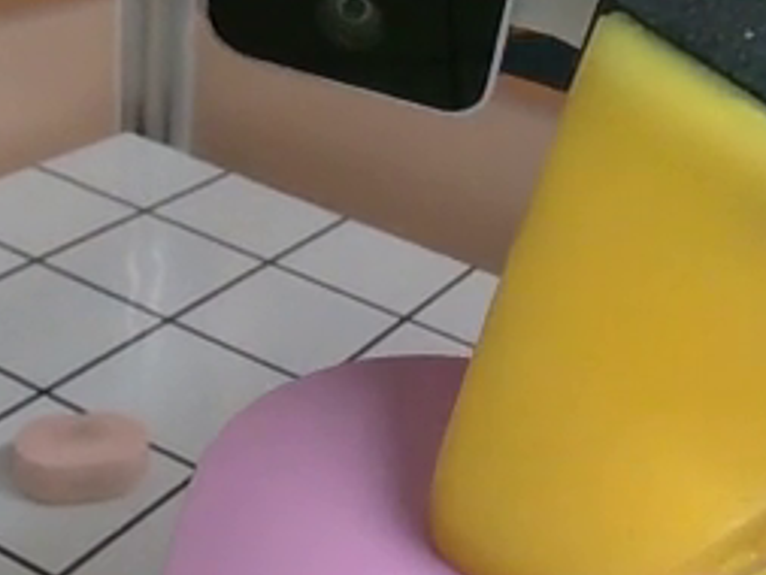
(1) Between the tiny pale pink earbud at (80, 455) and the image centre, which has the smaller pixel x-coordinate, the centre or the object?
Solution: The object
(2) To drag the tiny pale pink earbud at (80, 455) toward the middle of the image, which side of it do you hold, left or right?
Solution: Right
